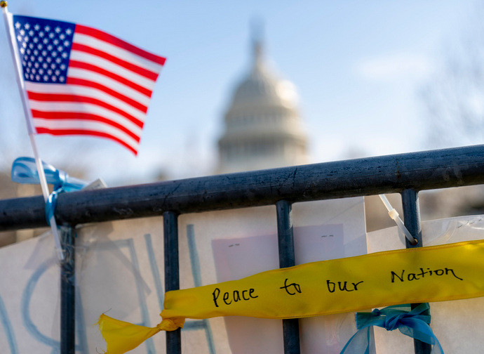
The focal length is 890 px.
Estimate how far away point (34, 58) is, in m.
0.914
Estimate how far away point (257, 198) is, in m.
0.770
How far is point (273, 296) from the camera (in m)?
0.753
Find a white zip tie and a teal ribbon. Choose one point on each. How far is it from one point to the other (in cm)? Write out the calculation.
White zip tie: at (398, 220), depth ~ 74.2 cm
Teal ribbon: at (52, 178), depth ~ 85.8 cm
Difference in the image plane ~ 31.6 cm
Depth difference = 85.8 - 74.2 = 11.6 cm
Distance = sqrt(difference in the image plane**2 + depth difference**2) = sqrt(31.6**2 + 11.6**2) = 33.7 cm
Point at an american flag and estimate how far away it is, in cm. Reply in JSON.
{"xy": [85, 80], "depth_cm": 94.2}
